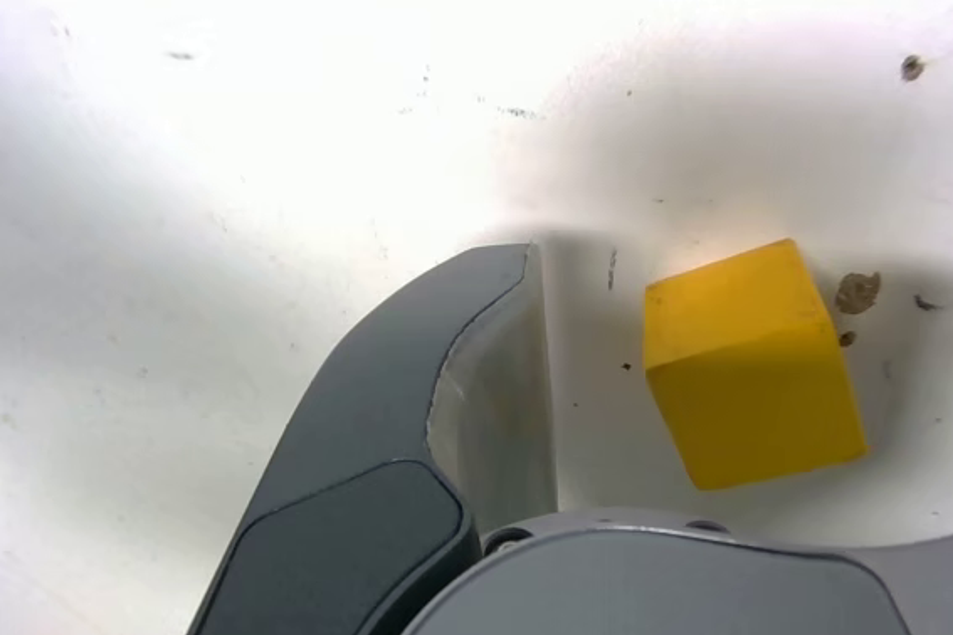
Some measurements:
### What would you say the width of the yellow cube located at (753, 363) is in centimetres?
I'd say 4.0 cm.

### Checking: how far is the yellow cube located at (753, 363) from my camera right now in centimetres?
Depth: 14.2 cm.

